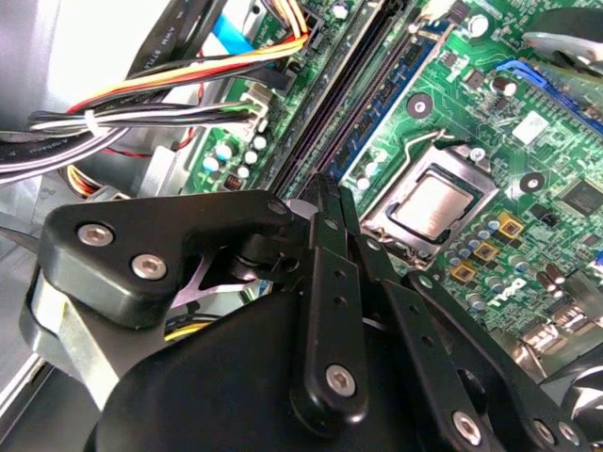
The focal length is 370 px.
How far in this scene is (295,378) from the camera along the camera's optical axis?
0.067 m

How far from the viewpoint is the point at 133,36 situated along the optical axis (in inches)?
7.08

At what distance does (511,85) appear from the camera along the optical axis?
0.512 ft

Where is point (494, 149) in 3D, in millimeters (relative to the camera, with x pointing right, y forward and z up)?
(96, 184, 37)

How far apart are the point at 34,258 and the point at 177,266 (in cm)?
11.1

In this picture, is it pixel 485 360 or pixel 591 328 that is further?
pixel 591 328

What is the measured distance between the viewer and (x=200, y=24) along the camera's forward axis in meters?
0.120

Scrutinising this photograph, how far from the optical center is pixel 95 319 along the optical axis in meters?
0.072

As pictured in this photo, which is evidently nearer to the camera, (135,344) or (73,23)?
(135,344)

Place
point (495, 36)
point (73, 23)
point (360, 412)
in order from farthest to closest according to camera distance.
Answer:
1. point (73, 23)
2. point (495, 36)
3. point (360, 412)

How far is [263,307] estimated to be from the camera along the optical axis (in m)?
0.084

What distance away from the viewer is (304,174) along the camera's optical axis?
191mm

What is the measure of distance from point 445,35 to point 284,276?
121mm

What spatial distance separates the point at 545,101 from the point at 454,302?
117mm

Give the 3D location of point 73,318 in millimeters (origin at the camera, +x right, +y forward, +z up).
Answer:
(-44, 72, -19)

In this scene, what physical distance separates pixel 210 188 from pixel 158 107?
0.247 ft

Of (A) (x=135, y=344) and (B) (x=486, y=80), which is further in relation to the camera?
(B) (x=486, y=80)

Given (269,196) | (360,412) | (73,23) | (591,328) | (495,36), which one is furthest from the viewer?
(591,328)

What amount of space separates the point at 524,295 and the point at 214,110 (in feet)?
0.706

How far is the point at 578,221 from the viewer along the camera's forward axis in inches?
8.00

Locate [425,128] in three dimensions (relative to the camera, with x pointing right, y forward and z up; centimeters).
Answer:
(6.0, 18.0, 4.6)

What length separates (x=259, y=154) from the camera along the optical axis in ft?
0.592

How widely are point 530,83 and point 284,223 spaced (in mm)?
135
